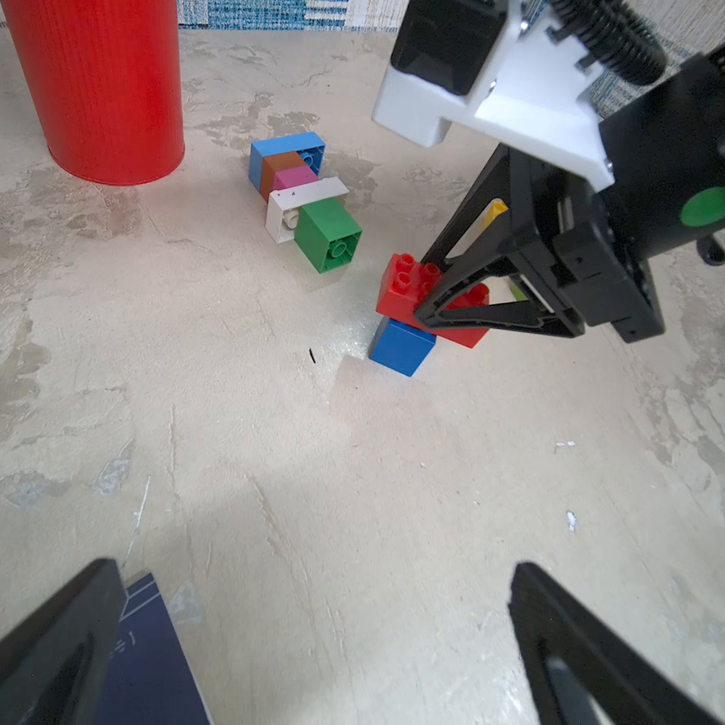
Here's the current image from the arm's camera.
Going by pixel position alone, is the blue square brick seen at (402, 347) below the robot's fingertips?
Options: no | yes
no

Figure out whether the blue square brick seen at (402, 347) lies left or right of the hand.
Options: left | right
right

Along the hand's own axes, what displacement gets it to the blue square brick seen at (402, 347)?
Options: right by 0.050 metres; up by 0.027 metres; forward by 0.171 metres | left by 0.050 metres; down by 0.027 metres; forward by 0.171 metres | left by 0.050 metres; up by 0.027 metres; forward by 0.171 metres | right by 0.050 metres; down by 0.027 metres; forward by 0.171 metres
right by 0.050 metres; down by 0.027 metres; forward by 0.171 metres

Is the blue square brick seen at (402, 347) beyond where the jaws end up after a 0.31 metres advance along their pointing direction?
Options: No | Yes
No

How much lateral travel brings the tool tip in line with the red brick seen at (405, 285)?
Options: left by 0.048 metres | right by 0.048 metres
right by 0.048 metres

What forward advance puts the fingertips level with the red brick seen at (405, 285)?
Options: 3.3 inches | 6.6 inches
6.6 inches

